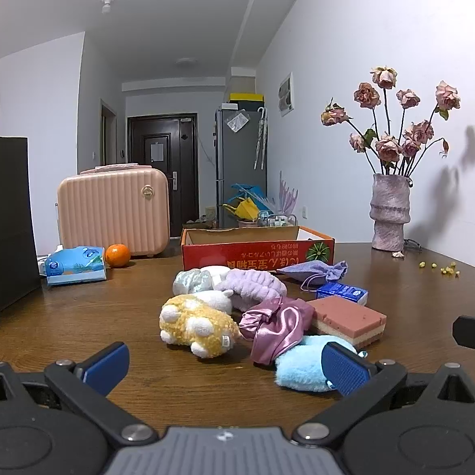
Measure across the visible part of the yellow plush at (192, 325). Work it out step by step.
Real size: about 9.2 cm
Endpoints: (161, 309), (232, 347)
Size in the image = sqrt((232 - 161)^2 + (347 - 309)^2) = 81 px
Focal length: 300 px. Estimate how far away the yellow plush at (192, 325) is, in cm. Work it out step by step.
Depth = focal length * real size / size in the image = 300 * 9.2 / 81 = 34.1 cm
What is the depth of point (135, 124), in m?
4.46
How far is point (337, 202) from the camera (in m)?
1.66
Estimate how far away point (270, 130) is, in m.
2.94
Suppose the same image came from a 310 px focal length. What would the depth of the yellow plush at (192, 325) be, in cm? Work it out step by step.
Depth = focal length * real size / size in the image = 310 * 9.2 / 81 = 35.2 cm
